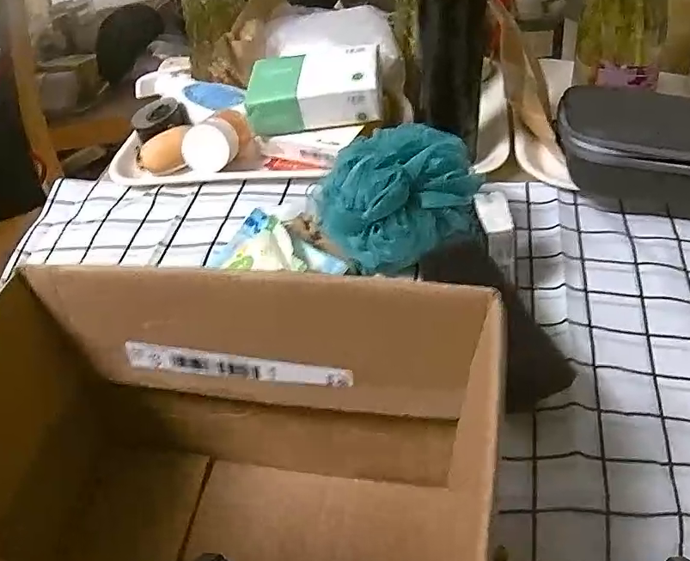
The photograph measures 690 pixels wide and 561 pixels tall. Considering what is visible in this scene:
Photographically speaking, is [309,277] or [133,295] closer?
[309,277]

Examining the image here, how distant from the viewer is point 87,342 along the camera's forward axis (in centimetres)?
34.5

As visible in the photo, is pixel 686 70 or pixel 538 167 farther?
pixel 686 70

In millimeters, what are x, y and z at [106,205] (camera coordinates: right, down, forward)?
(-253, -87, 654)

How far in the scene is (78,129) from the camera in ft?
3.357

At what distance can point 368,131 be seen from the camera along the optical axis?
64.3 cm

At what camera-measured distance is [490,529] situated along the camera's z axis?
187 mm

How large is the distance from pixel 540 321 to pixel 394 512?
19.4 cm

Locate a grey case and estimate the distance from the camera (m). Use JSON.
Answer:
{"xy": [662, 149], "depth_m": 0.499}

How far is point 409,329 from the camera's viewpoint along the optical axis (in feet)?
0.937

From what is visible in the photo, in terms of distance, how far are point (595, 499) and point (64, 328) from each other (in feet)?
1.081

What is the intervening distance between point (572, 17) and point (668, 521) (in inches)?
31.00

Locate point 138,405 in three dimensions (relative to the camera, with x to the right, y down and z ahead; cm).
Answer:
(-12.7, 7.1, 37.4)

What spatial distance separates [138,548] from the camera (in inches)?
14.21

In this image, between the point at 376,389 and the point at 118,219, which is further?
the point at 118,219

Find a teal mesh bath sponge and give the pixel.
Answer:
(400, 197)

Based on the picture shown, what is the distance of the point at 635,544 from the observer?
1.068ft

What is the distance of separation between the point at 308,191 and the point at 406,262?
16.4 centimetres

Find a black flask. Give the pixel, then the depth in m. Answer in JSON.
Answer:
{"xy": [452, 33], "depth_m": 0.538}

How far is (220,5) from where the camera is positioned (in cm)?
71.4
